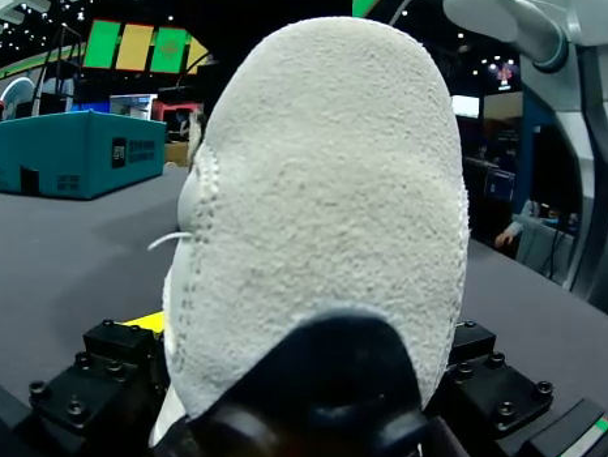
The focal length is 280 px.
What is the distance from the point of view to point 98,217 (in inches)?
11.01

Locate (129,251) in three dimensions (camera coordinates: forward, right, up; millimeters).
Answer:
(213, -157, -23)

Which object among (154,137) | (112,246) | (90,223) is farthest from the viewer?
(154,137)

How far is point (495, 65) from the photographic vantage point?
319.7 cm

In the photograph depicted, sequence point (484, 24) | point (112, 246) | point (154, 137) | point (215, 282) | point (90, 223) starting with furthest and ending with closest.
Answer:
point (154, 137), point (484, 24), point (90, 223), point (112, 246), point (215, 282)

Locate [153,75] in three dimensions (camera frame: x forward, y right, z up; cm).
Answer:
(399.9, -281.6, 281.2)

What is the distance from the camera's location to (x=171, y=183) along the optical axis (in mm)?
557

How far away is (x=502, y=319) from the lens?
0.540ft

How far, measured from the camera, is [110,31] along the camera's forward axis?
3.352m

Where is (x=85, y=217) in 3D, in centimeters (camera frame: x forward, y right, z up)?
(27.1, -27.8, 0.9)

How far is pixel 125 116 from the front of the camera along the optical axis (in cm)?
41.2

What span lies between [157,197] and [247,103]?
1.421ft

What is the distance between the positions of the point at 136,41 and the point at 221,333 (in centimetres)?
598.7

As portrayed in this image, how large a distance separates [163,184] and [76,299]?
1.491ft

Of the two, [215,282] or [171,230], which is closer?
[215,282]

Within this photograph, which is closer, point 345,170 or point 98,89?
point 345,170

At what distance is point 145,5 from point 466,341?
20.540 feet

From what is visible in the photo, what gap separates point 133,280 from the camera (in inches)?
6.69

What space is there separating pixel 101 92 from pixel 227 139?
588.2cm

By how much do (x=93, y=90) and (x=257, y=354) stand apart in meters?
5.992

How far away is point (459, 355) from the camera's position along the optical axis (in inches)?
2.53

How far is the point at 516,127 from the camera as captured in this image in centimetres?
303.9
